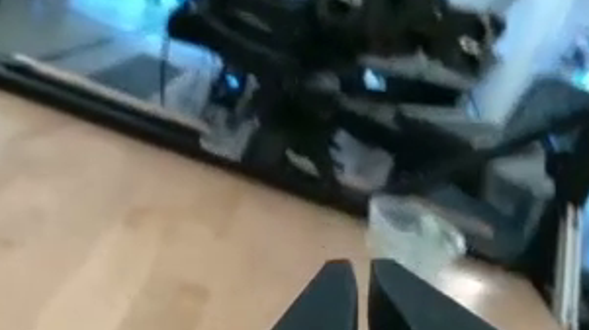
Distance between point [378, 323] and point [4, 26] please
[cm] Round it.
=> 511cm.
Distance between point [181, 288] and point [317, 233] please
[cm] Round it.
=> 23cm.
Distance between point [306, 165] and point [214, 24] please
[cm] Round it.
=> 22cm.
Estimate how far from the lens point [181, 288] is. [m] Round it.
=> 0.47m.
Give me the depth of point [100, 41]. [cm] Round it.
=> 490cm.
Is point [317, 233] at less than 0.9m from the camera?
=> Yes.
